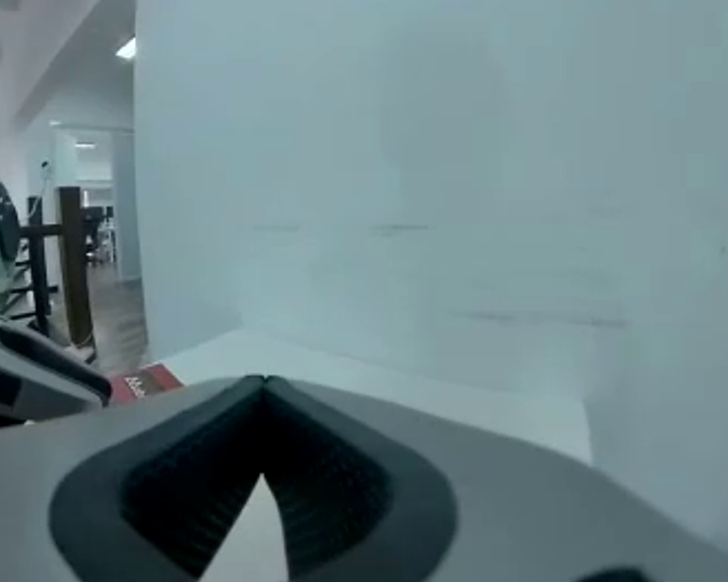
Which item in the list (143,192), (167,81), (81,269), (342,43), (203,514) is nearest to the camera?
(203,514)

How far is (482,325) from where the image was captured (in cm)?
61.8

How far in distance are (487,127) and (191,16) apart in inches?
36.42

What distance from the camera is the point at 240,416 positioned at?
0.316 ft

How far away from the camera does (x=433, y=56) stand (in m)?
0.53

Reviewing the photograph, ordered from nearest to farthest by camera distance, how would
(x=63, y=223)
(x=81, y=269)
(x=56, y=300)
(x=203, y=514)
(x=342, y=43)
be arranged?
(x=203, y=514) → (x=342, y=43) → (x=63, y=223) → (x=81, y=269) → (x=56, y=300)

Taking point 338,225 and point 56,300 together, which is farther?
point 56,300

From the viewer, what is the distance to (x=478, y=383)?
0.64m

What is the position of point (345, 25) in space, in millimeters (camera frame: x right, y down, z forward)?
(-7, -535, 564)

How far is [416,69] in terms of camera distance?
544 millimetres

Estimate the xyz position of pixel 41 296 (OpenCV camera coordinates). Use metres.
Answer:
(-2.244, 0.156, 1.699)

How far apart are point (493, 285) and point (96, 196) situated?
18.657 feet

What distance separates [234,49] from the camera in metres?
0.68

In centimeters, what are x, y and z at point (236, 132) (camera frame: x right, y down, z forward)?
(-31.3, -40.4, 74.7)

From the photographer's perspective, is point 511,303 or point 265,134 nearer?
point 511,303

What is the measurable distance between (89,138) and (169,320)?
453.8 centimetres

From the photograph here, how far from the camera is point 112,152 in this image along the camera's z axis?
3.68 meters

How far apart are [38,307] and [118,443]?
9.087ft

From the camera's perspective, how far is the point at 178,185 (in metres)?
0.89

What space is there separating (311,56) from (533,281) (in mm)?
616

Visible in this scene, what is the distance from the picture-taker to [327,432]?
0.09 m

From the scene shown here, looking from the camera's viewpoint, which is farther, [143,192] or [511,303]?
[143,192]

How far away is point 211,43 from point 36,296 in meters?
2.28
